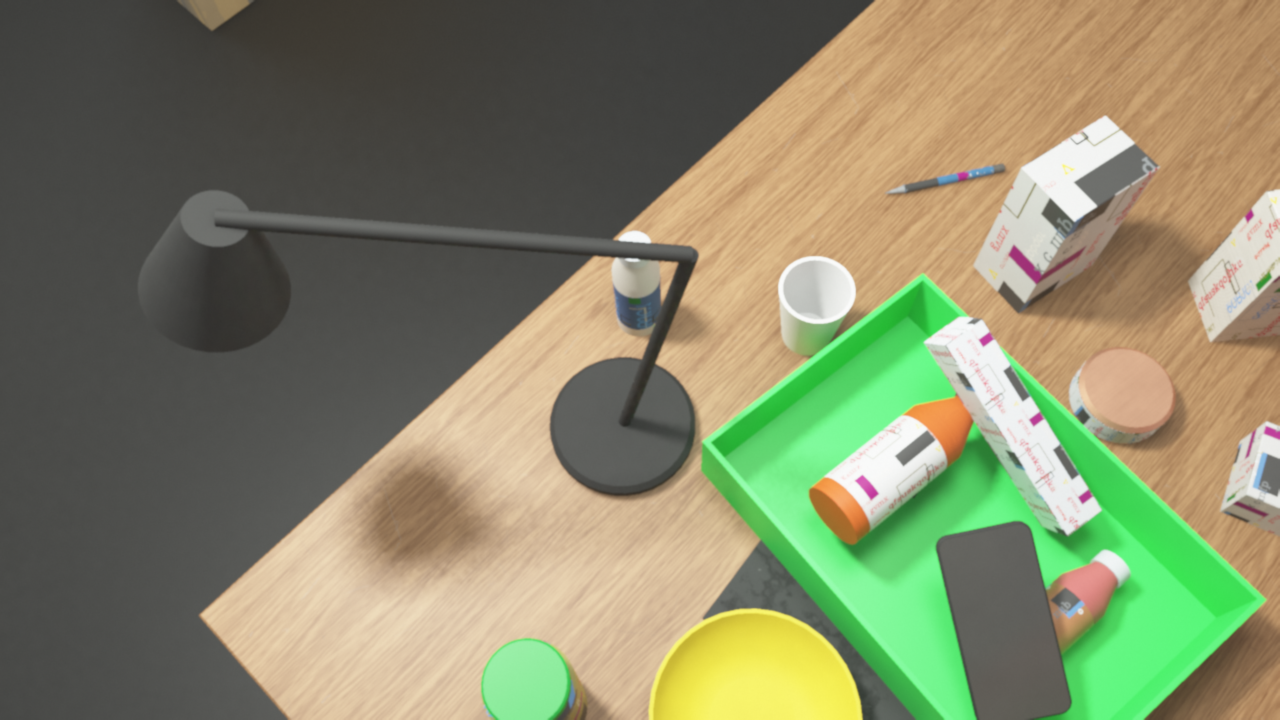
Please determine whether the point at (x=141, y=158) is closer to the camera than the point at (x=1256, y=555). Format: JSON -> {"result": false}
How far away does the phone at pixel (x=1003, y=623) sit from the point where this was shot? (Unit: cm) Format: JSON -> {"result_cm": 84.5}
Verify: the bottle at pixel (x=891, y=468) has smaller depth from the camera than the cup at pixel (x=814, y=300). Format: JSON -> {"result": true}
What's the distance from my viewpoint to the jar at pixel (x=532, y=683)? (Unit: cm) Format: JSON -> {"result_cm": 77.5}
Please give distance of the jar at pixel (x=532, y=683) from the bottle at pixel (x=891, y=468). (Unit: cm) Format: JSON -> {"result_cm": 33.3}
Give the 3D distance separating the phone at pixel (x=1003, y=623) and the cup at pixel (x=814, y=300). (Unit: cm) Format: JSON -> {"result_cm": 34.1}
